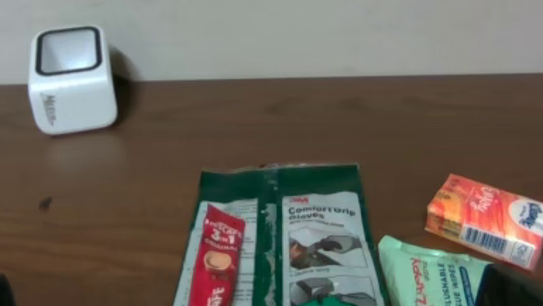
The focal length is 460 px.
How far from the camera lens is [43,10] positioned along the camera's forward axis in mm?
566

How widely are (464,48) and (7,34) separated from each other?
60.0 cm

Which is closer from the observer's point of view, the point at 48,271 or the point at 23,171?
the point at 48,271

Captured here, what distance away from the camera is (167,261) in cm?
33.5

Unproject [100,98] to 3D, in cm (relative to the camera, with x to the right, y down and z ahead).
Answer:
(-18.4, -5.9, 47.8)

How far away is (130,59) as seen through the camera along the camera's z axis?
0.604m

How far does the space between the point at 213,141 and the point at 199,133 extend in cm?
2.7

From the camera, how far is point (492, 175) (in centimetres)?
42.7

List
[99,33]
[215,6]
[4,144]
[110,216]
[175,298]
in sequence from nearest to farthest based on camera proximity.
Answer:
1. [175,298]
2. [110,216]
3. [4,144]
4. [99,33]
5. [215,6]

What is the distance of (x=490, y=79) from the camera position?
0.607 meters

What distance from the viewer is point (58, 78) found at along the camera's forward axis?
46.6 cm

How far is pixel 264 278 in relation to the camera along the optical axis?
30.1cm

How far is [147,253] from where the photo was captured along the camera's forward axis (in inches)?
13.46

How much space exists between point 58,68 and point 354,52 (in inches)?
14.27

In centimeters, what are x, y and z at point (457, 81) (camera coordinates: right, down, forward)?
(23.8, -9.3, 60.5)

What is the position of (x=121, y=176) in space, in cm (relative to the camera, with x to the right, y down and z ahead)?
(-14.3, 2.3, 42.7)

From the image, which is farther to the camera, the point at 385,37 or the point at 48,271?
the point at 385,37

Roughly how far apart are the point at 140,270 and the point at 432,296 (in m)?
0.196

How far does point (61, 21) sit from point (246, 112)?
277 mm

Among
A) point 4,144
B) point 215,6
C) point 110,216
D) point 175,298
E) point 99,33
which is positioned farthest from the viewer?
point 215,6

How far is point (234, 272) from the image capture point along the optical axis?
0.985 ft

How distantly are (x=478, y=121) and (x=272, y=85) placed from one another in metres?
0.246

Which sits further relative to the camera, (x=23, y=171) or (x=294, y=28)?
(x=294, y=28)
